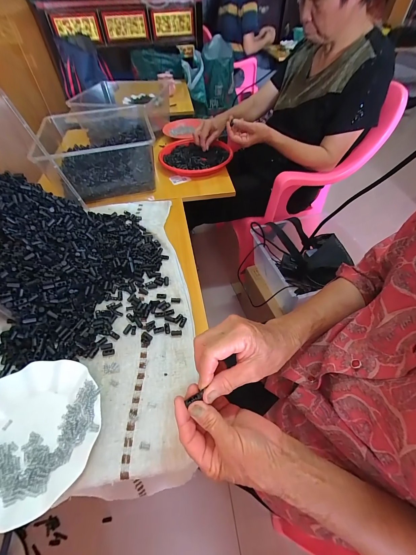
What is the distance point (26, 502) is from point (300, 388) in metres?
0.358

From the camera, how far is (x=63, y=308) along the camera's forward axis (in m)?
0.434

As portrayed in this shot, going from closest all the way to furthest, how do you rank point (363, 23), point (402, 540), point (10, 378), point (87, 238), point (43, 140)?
point (402, 540) → point (10, 378) → point (87, 238) → point (363, 23) → point (43, 140)

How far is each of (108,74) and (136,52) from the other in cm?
111.3

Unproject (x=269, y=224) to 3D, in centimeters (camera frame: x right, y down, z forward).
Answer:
(20.5, -17.7, 81.9)

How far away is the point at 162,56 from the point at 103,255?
193.0cm

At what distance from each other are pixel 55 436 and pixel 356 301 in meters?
0.459

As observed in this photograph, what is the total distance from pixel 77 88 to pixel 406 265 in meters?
1.254

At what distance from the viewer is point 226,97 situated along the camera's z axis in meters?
1.689

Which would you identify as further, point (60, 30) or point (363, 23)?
point (60, 30)

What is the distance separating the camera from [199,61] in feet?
4.878

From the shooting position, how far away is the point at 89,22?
4.844 ft

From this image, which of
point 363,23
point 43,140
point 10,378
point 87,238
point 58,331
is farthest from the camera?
point 43,140

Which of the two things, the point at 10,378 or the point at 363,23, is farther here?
the point at 363,23

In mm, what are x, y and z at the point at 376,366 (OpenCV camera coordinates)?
(198, 104, 287)

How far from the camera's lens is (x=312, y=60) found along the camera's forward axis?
2.527ft

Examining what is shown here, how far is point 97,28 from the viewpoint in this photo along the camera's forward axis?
155.9cm

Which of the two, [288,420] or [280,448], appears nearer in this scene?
[280,448]

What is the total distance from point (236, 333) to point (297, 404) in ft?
0.516

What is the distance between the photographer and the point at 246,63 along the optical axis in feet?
6.366

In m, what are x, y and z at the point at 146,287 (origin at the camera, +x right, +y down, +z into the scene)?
(-0.124, 0.019, 0.490)

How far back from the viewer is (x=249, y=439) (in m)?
0.256

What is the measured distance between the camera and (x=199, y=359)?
0.281m
